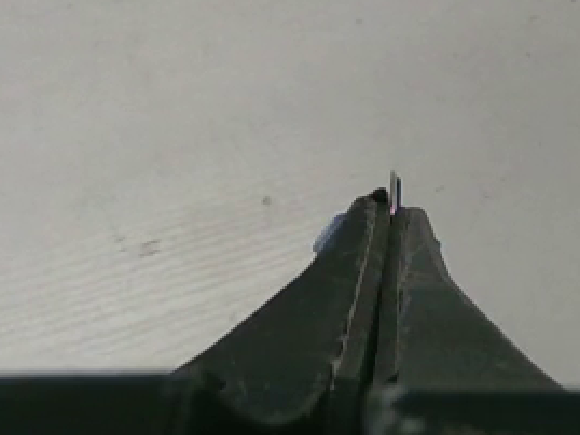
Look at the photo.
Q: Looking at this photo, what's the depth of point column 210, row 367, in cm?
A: 8.3 centimetres from the camera.
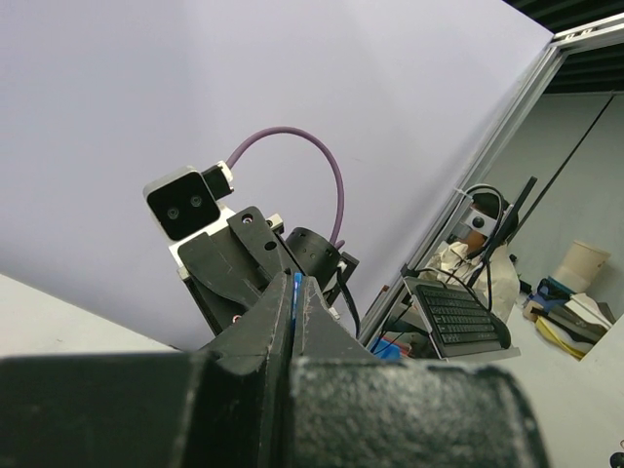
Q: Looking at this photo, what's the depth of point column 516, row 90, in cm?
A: 73.0 centimetres from the camera.
